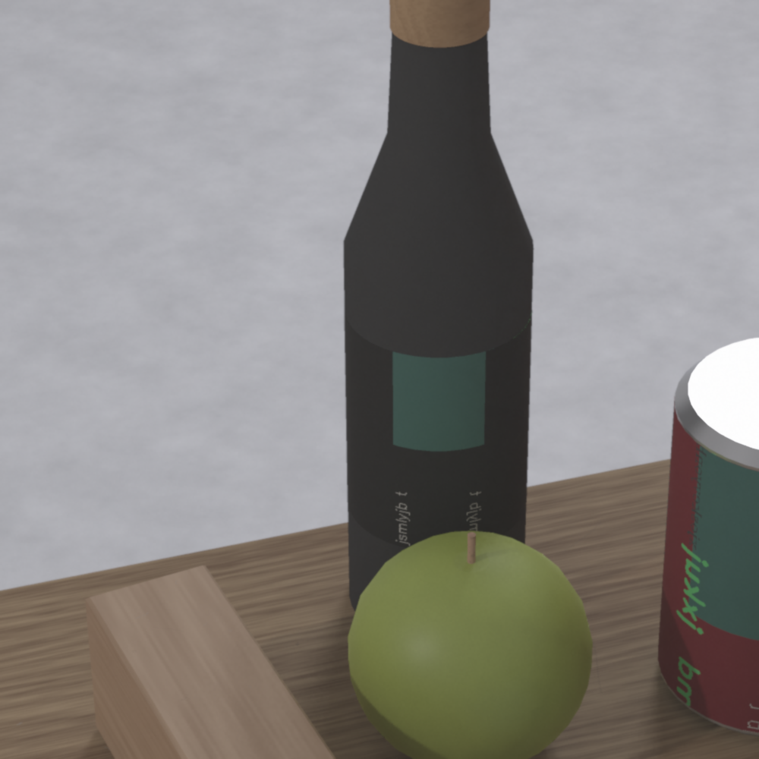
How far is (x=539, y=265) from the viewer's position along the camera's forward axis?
2.476 meters

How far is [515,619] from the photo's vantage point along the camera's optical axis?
0.791 meters

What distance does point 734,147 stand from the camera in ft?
8.748

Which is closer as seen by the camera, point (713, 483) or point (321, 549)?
point (713, 483)

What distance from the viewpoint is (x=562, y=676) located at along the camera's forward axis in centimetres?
79.7

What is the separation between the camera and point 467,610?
31.11 inches

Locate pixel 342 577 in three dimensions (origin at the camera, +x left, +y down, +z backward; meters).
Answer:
(0.013, 0.069, -0.912)

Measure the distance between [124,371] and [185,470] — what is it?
0.164m

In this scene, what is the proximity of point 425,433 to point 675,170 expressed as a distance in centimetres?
183.0

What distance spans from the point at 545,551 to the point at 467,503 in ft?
0.271

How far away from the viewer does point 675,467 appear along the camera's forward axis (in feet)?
2.675

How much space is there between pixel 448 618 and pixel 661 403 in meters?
1.508

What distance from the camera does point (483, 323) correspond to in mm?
814

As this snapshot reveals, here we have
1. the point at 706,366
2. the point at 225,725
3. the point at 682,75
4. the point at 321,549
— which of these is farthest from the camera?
the point at 682,75

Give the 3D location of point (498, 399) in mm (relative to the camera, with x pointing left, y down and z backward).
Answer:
(-38, 6, -834)

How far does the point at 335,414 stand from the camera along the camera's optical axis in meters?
2.270
